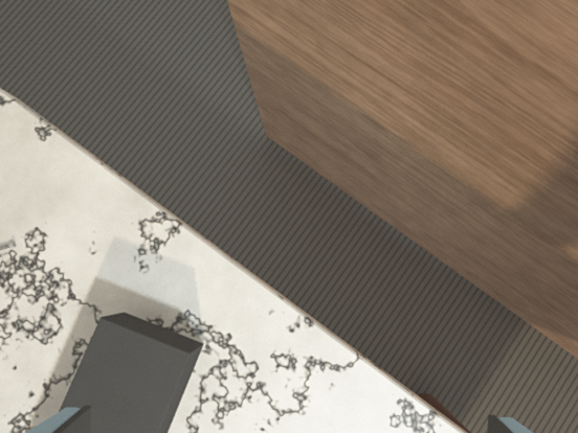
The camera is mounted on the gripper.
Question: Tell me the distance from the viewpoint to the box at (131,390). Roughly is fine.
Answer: approximately 305 millimeters

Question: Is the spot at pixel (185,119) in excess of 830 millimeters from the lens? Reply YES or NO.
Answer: YES

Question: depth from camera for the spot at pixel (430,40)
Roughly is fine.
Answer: approximately 403 millimeters

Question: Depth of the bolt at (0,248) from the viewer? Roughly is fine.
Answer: approximately 364 millimeters

